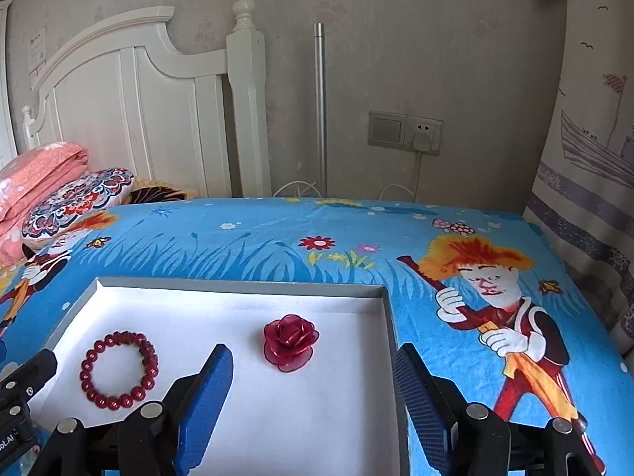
the red fabric rose at (290, 337)_width (millimetres): 40
the white headboard at (116, 91)/the patterned pillow at (99, 191) closer to camera: patterned pillow
more remote of the red fabric rose at (290, 337) and the blue cartoon cloth at (506, 296): blue cartoon cloth
